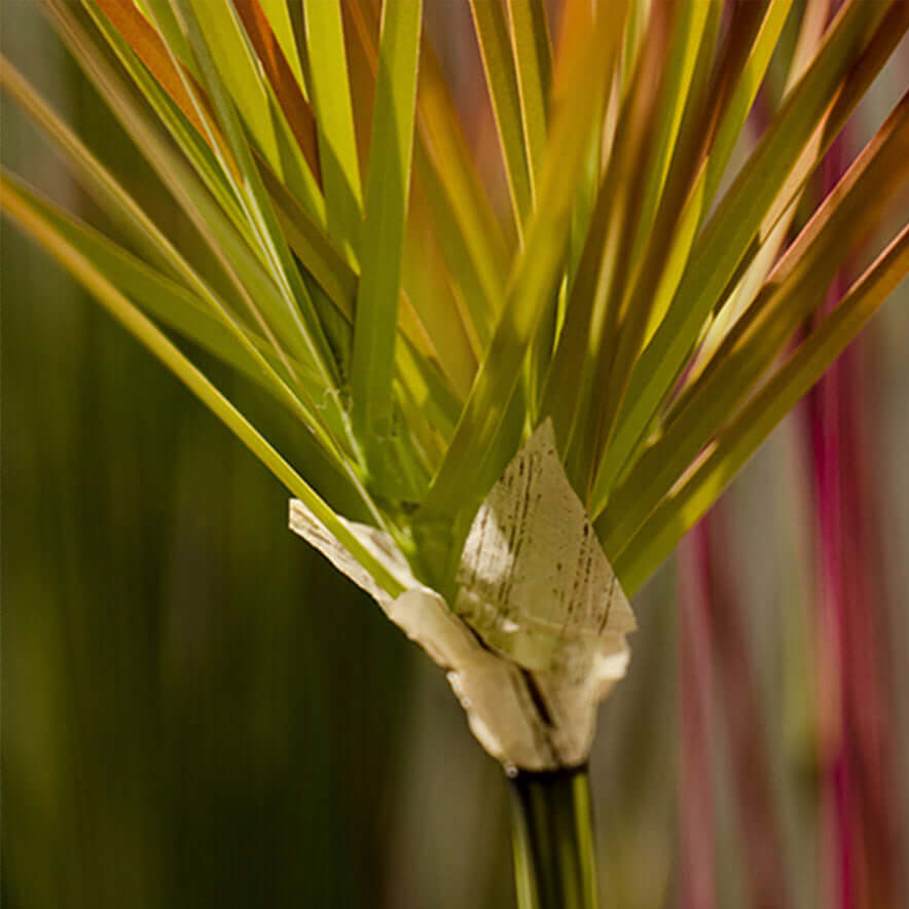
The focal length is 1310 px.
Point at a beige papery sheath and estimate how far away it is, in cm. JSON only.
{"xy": [512, 611], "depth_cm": 10.5}
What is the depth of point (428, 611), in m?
0.106
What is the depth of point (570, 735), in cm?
11.1
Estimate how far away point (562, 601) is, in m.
0.104
